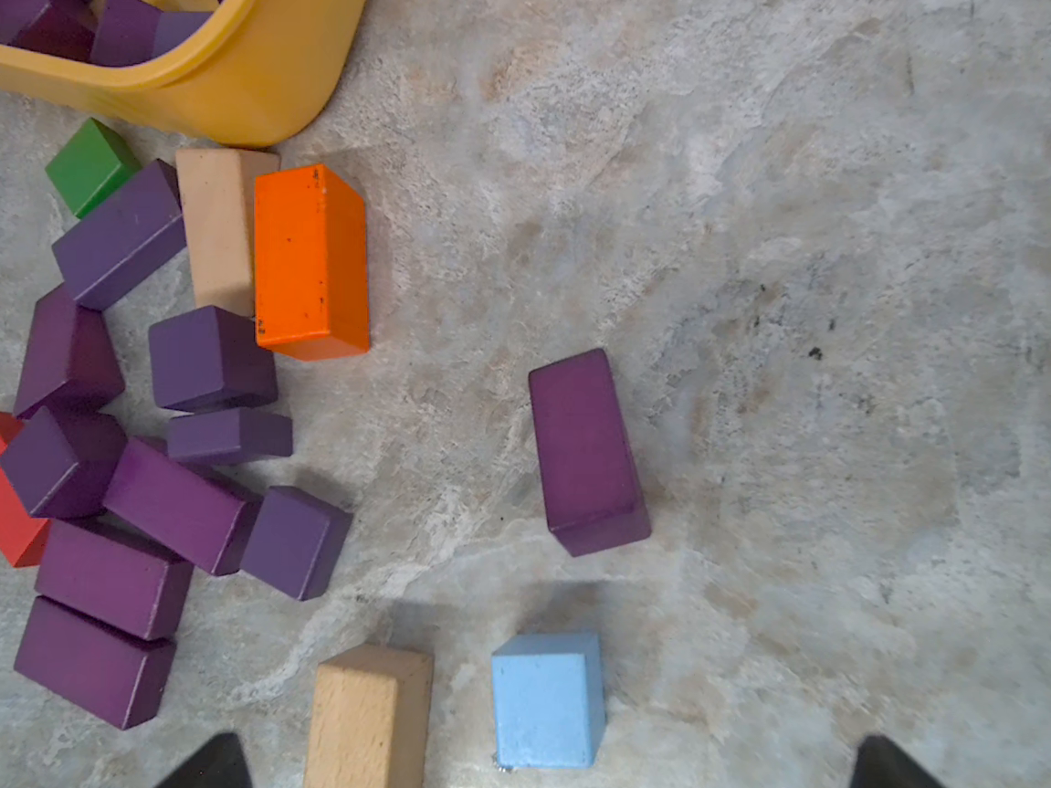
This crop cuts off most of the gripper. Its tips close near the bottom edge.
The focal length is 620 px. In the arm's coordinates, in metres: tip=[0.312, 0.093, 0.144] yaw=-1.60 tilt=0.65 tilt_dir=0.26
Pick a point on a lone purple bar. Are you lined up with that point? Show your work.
Lone purple bar: at (586, 452)
Spot straight below the gripper: (644, 626)
Offset right in the image ~ -0.018 m
Offset up in the image ~ 0.058 m
Image right, in the arm's axes = (cos(yaw), sin(yaw)) = (cos(-1.60), sin(-1.60)) = (-0.029, -1.000)
Image up, in the arm's axes = (-sin(yaw), cos(yaw)) = (1.000, -0.029)
Move = offset right * image right + offset up * image up = -0.018 * (-0.029, -1.000) + 0.058 * (1.000, -0.029) = (0.059, 0.016) m
New position = tip + move = (0.312, 0.093) + (0.059, 0.016) = (0.371, 0.109) m
Distance to move = sqrt(0.059**2 + 0.016**2) = 0.061 m
Lined up (within 0.02 m)? 0.061 >= 0.02, so no
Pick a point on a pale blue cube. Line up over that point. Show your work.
Pale blue cube: at (545, 703)
Spot straight below the gripper: (644, 626)
Offset right in the image ~ -0.029 m
Offset up in the image ~ -0.019 m
Image right, in the arm's axes = (cos(yaw), sin(yaw)) = (cos(-1.60), sin(-1.60)) = (-0.029, -1.000)
Image up, in the arm's axes = (-sin(yaw), cos(yaw)) = (1.000, -0.029)
Move = offset right * image right + offset up * image up = -0.029 * (-0.029, -1.000) + (-0.019) * (1.000, -0.029) = (-0.018, 0.030) m
New position = tip + move = (0.312, 0.093) + (-0.018, 0.030) = (0.294, 0.123) m
Distance to move = sqrt((-0.018)**2 + 0.030**2) = 0.035 m
Lined up to begin with (within 0.02 m)? 0.035 >= 0.02, so no
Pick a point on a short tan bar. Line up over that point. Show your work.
Short tan bar: at (367, 762)
Spot straight below the gripper: (644, 626)
Offset right in the image ~ -0.092 m
Offset up in the image ~ -0.041 m
Image right, in the arm's axes = (cos(yaw), sin(yaw)) = (cos(-1.60), sin(-1.60)) = (-0.029, -1.000)
Image up, in the arm's axes = (-sin(yaw), cos(yaw)) = (1.000, -0.029)
Move = offset right * image right + offset up * image up = -0.092 * (-0.029, -1.000) + (-0.041) * (1.000, -0.029) = (-0.038, 0.093) m
New position = tip + move = (0.312, 0.093) + (-0.038, 0.093) = (0.274, 0.186) m
Distance to move = sqrt((-0.038)**2 + 0.093**2) = 0.100 m
Lined up to begin with (within 0.02 m)? 0.100 >= 0.02, so no
